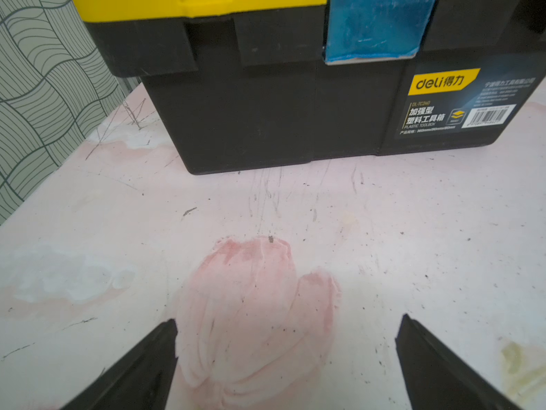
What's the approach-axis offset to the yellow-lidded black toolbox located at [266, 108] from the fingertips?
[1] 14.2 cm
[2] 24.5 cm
1
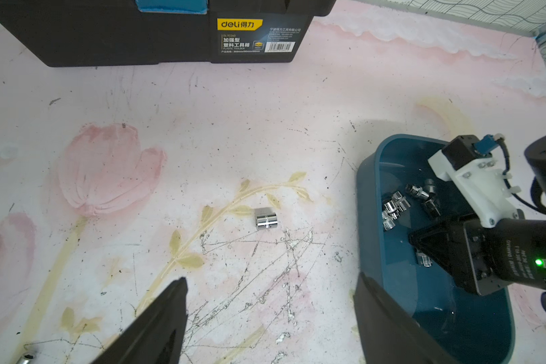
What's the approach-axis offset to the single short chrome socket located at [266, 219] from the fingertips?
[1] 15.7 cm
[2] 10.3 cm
1
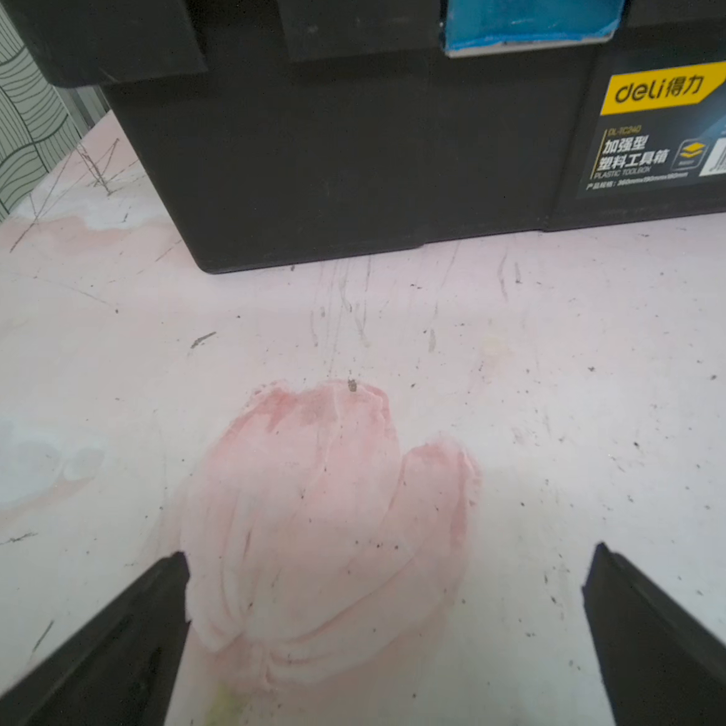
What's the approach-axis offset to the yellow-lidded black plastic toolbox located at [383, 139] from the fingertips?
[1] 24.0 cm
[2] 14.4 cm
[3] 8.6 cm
2
